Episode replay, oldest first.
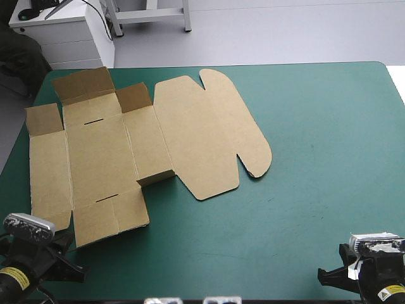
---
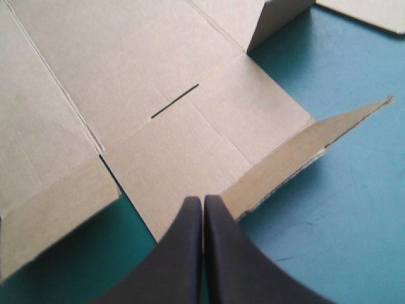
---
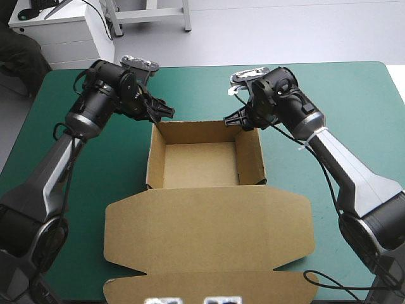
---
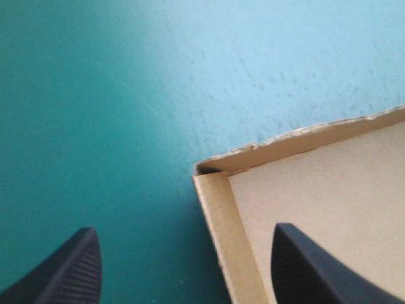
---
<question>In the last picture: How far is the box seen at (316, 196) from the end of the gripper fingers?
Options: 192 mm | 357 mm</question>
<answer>192 mm</answer>
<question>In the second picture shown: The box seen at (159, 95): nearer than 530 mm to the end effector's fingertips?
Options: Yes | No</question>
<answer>Yes</answer>
